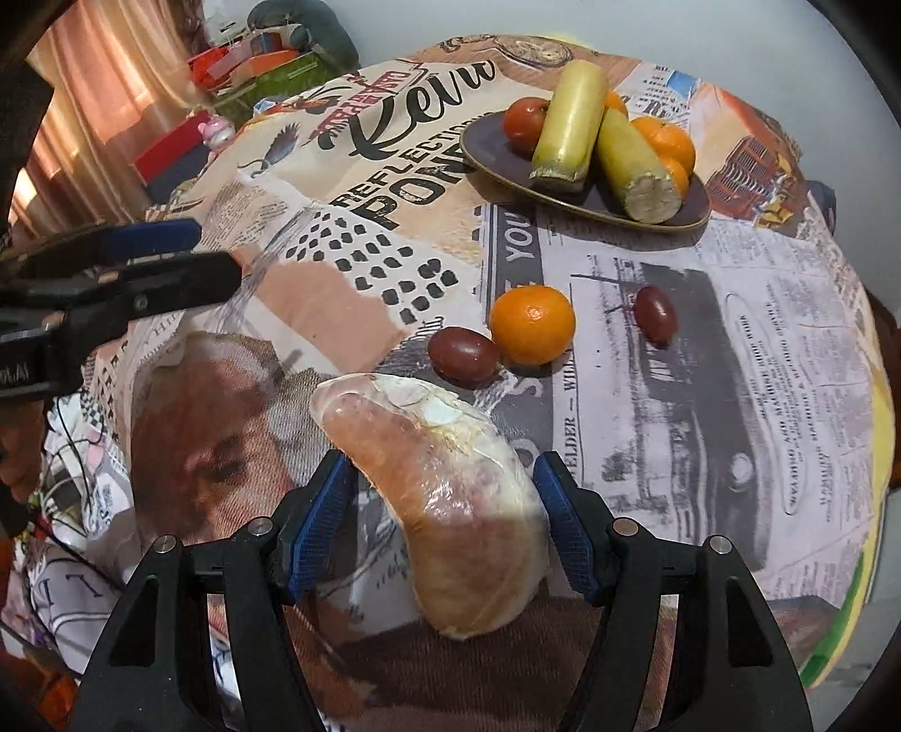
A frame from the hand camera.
From the gripper camera's point of view, where exactly is the plastic-wrapped pomelo segment? Please answer with x, y, z in centimetres using the axes x right, y forward, z up.
[0.6, 9.7, -3.6]
